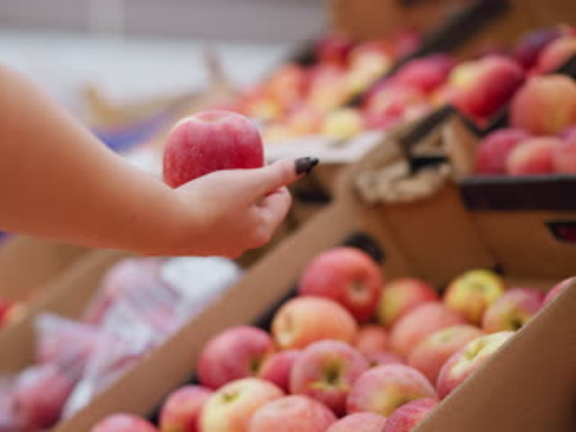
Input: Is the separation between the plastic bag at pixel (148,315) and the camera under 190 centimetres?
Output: Yes
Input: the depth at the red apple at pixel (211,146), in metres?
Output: Roughly 0.886 metres
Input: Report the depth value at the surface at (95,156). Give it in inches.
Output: Roughly 30.3 inches
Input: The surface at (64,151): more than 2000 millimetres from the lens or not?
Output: No
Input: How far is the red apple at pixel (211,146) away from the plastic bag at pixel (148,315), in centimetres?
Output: Roughly 45.0 centimetres
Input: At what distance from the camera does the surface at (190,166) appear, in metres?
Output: Roughly 0.889 metres
